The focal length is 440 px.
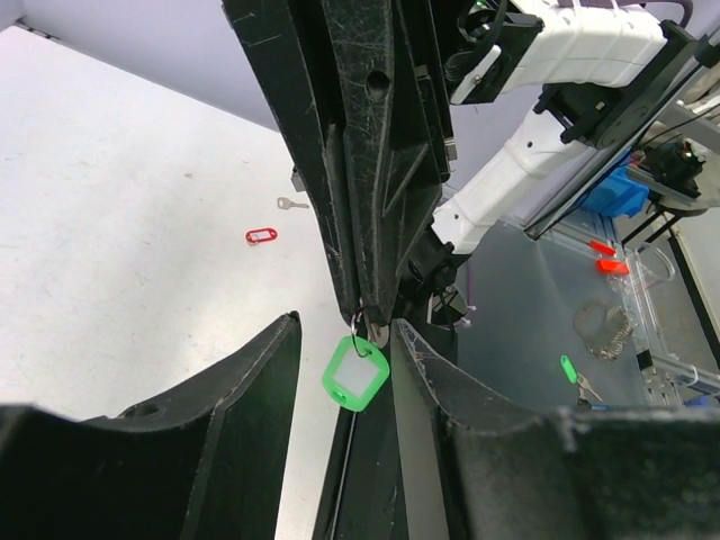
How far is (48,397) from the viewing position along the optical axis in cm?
45.9

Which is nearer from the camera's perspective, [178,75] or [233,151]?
[233,151]

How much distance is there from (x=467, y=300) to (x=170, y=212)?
0.487m

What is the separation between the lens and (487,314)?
74.1cm

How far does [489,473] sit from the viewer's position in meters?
0.046

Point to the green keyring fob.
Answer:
(357, 375)

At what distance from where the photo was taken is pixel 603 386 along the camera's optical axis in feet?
2.420

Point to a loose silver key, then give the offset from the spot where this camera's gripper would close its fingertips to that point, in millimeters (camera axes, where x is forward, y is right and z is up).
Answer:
[289,204], offset (581, -107, 134)

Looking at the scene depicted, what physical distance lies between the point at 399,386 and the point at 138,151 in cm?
71.3

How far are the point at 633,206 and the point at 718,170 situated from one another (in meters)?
0.474

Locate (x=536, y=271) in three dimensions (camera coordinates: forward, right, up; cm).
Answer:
(84.8, 34.3, 0.7)

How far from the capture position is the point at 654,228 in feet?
6.319

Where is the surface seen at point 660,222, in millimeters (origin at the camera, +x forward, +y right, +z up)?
(2092, 1450, 253)

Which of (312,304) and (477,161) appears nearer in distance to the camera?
(312,304)

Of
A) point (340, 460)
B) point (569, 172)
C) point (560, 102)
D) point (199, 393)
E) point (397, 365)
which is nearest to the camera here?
point (199, 393)

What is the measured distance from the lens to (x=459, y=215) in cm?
55.8

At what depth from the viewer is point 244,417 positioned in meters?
0.083

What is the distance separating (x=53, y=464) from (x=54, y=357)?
0.547 meters

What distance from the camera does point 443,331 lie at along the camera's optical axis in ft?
2.262
